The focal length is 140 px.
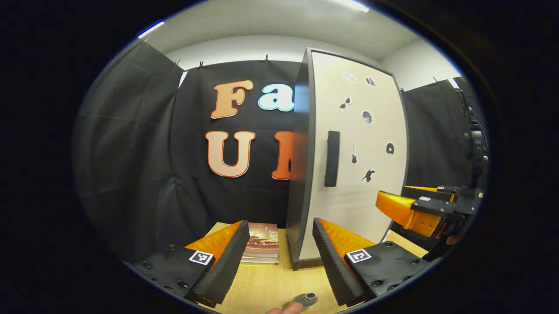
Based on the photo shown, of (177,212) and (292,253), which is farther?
(177,212)

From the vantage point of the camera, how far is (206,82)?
0.81 meters

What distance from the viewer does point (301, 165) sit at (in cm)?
41.4

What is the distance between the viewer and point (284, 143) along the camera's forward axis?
80.3cm

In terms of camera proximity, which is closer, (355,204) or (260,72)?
(355,204)

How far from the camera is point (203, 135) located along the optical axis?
813 millimetres

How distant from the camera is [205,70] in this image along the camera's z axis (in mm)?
806

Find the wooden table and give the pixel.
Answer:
(262,283)

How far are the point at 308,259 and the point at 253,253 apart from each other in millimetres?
204

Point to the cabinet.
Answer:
(301,174)

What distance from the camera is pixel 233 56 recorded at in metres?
0.83

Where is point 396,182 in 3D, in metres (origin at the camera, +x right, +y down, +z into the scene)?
(0.393, 0.091, 0.340)

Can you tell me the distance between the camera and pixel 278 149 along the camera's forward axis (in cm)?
80.8

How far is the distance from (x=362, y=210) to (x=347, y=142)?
9.19 inches

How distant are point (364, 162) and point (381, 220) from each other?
0.27 meters

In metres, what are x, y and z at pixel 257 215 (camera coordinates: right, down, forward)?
(-0.139, 0.414, 0.819)

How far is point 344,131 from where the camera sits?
0.32 meters

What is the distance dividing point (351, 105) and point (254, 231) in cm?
68.9

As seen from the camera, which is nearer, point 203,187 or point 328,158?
point 328,158
